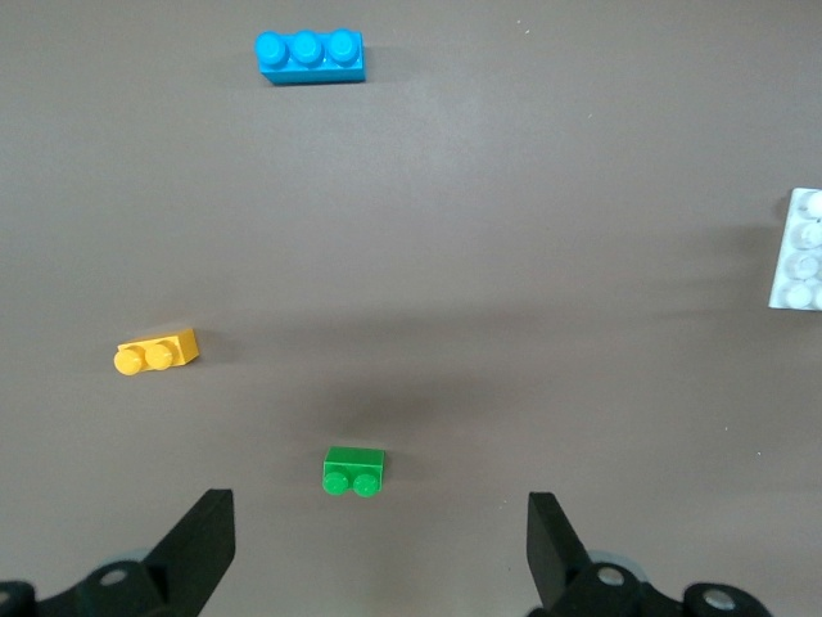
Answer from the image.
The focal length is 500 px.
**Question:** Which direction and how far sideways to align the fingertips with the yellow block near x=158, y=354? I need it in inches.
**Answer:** left: 9.5 in

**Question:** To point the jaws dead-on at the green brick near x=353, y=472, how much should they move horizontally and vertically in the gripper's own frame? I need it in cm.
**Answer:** left: 5.5 cm; down: 13.7 cm

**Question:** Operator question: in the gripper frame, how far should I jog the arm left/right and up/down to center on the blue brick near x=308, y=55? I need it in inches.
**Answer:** left: 3.3 in; up: 10.4 in

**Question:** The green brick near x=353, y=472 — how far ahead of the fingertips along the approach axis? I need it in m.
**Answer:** 0.353 m

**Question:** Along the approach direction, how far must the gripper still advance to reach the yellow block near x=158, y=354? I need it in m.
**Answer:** 0.321 m

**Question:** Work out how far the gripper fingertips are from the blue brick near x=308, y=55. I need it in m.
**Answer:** 0.406 m

